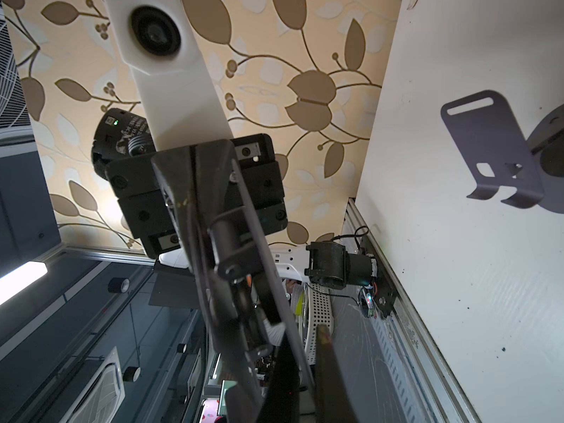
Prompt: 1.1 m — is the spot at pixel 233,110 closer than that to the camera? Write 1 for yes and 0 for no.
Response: 1

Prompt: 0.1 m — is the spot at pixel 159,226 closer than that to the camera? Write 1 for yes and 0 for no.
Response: 0

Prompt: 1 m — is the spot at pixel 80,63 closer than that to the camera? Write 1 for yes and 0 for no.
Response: 1

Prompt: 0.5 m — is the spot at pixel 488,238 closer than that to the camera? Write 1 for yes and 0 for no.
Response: 1

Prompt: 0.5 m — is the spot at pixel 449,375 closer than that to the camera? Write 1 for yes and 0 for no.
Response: 1

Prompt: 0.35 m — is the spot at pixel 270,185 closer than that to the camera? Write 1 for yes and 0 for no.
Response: 1

